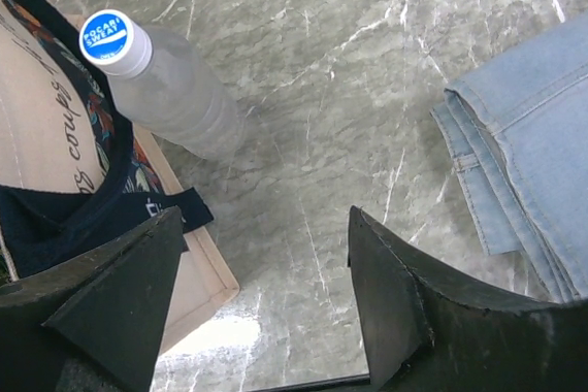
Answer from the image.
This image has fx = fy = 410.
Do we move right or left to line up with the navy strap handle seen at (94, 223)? left
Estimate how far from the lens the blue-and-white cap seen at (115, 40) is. 0.202 m
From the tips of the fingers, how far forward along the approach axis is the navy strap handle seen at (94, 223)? 0.021 m
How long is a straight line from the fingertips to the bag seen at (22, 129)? 0.119 m
